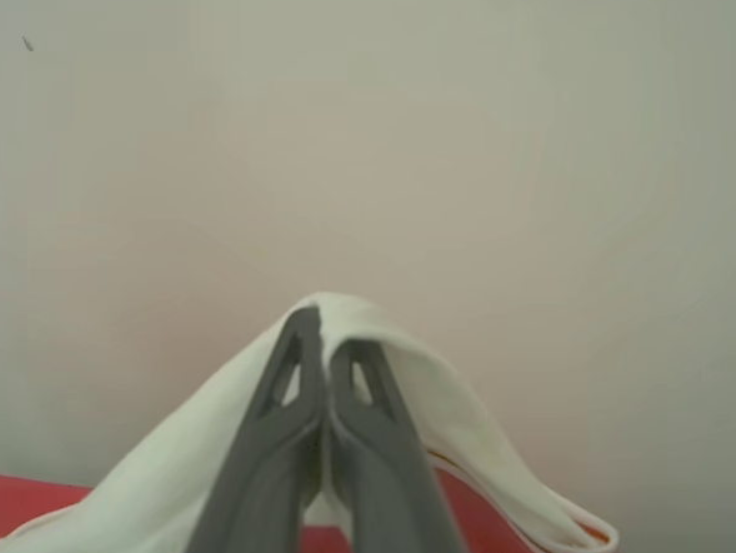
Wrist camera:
The real-world distance between the spot at pixel (685, 329) and the spot at pixel (276, 51) is approximately 20.8 centimetres.
Of the spot at pixel (407, 302) and the spot at pixel (712, 1), the one in front from the camera's view is the spot at pixel (712, 1).
The range from the camera to the spot at pixel (263, 220) is 30.2 centimetres.
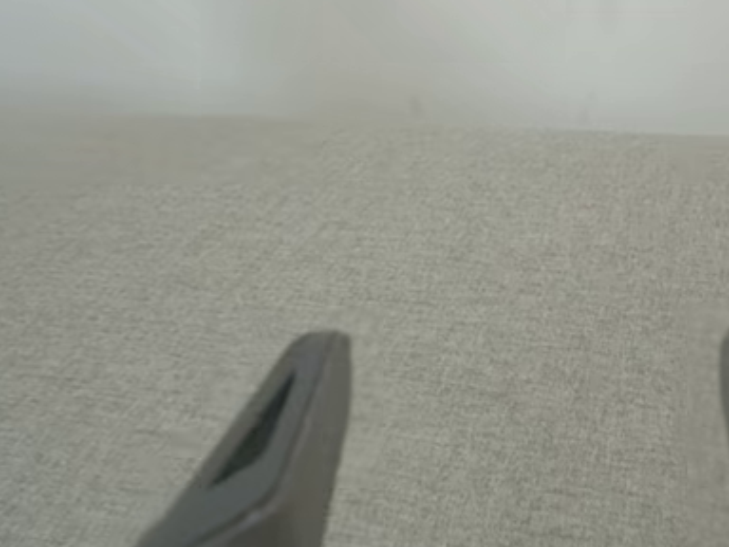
The real-world distance between the spot at pixel (517, 190) and the spot at pixel (591, 122) is approximately 20.2 centimetres.
Of the spot at pixel (688, 293) and the spot at pixel (517, 190), the one in front from the camera's view is the spot at pixel (688, 293).
The range from the camera to the spot at pixel (640, 409) is 21.5 centimetres.
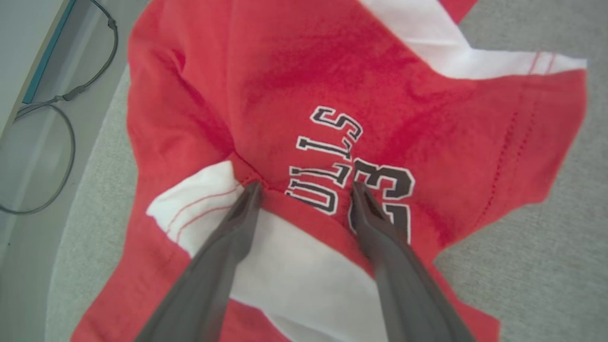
The real-world distance between the spot at pixel (548, 270) and the spot at pixel (81, 18) is approximately 73.1 centimetres.
Of the spot at pixel (548, 270) and the spot at pixel (75, 36), the one in front from the camera's view is the spot at pixel (548, 270).
The range from the camera to the spot at pixel (81, 18) is 44.4 centimetres.
